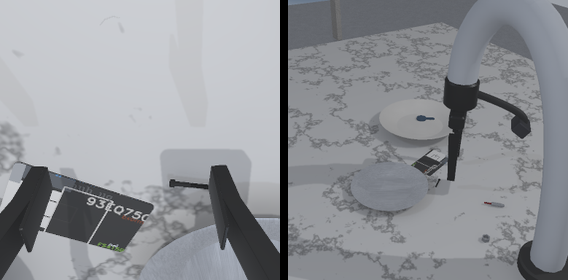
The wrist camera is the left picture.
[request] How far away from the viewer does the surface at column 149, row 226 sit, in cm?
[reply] About 21.4 cm
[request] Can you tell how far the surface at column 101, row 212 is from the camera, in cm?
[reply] About 20.5 cm
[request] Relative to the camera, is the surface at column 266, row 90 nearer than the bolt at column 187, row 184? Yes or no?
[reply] Yes
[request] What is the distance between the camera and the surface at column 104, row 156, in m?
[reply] About 0.177 m
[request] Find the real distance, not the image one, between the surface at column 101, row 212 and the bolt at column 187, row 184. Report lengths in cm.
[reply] About 5.9 cm
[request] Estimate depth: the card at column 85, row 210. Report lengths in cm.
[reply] About 20.4 cm
